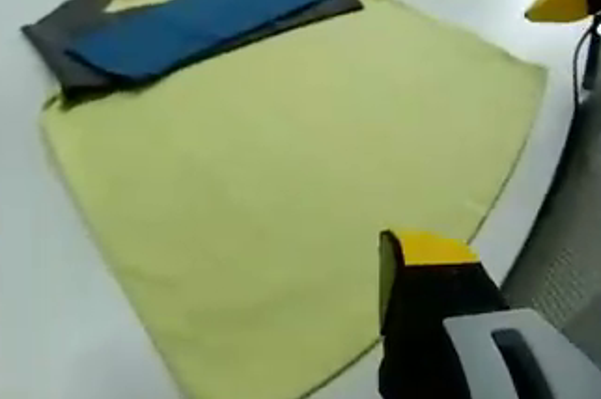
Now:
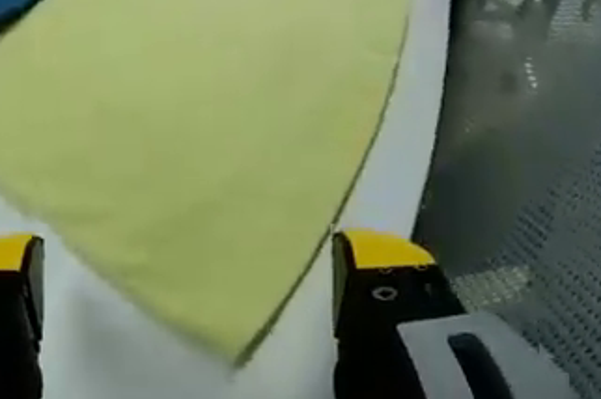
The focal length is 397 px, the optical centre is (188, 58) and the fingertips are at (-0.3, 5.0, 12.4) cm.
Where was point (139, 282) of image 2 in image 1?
[181, 354]
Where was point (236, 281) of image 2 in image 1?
[261, 376]
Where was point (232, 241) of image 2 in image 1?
[273, 342]
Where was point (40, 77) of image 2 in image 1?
[158, 145]
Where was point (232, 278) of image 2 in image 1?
[258, 373]
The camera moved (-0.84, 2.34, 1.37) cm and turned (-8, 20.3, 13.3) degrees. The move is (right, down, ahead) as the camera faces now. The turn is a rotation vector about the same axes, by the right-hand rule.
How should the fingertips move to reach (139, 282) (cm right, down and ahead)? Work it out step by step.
In image 1: (181, 354)
Lens distortion: too large to triangulate
Estimated depth ≈ 13.2 cm
Right of the camera ≈ -1.9 cm
Down from the camera ≈ 8.5 cm
Offset = (right, down, depth) − fingertips = (-1.9, 8.5, 13.2) − (-0.3, 5.0, 12.4) = (-1.6, 3.5, 0.8) cm
Would the fingertips close on that exact spot? no
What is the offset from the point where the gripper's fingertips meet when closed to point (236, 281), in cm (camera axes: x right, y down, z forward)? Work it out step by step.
In image 1: (261, 376)
Lens distortion: too large to triangulate
Estimated depth ≈ 13.1 cm
Right of the camera ≈ 1.8 cm
Down from the camera ≈ 8.4 cm
Offset = (right, down, depth) − fingertips = (1.8, 8.4, 13.1) − (-0.3, 5.0, 12.4) = (2.1, 3.4, 0.7) cm
Would the fingertips close on that exact spot? no
